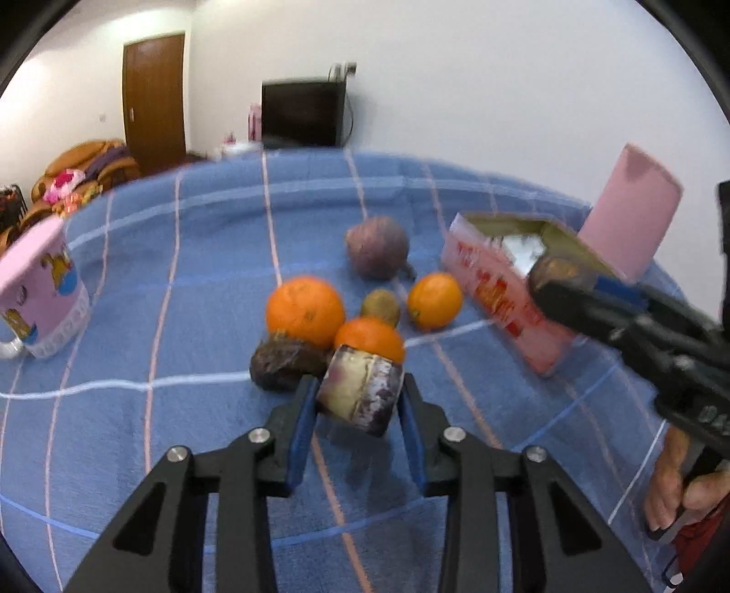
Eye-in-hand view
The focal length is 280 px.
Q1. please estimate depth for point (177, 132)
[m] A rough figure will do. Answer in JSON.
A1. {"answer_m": 2.7}

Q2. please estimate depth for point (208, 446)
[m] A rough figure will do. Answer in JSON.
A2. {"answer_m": 0.1}

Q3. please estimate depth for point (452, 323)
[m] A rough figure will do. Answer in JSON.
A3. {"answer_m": 0.2}

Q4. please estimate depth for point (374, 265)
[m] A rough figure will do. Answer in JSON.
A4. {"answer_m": 0.2}

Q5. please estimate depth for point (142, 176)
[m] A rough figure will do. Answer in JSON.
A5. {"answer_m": 2.7}

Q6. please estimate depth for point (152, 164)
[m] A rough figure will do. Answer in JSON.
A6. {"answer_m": 2.7}

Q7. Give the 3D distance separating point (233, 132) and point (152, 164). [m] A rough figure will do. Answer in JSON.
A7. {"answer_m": 1.7}

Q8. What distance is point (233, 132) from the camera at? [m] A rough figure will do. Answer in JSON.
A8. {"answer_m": 2.2}

